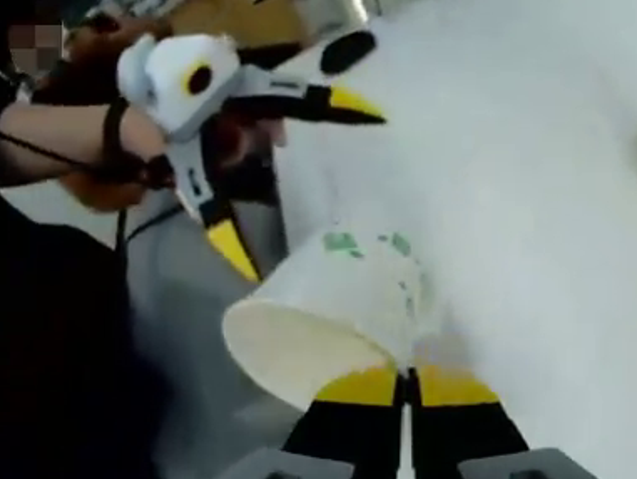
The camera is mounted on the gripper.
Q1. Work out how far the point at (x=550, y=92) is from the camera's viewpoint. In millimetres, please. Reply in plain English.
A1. From the viewpoint of this photo, the point at (x=550, y=92) is 325 millimetres away.

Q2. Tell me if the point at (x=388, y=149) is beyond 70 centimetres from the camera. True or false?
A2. False.

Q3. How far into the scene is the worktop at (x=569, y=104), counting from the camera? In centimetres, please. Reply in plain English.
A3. The worktop at (x=569, y=104) appears at a camera distance of 30.8 centimetres.

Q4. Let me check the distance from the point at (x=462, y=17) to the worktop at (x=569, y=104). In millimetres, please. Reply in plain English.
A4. A straight line from the point at (x=462, y=17) to the worktop at (x=569, y=104) would be 238 millimetres long.

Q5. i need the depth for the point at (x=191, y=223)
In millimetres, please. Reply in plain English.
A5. The camera is separated from the point at (x=191, y=223) by 385 millimetres.

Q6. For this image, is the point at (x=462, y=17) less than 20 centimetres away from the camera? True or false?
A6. False.

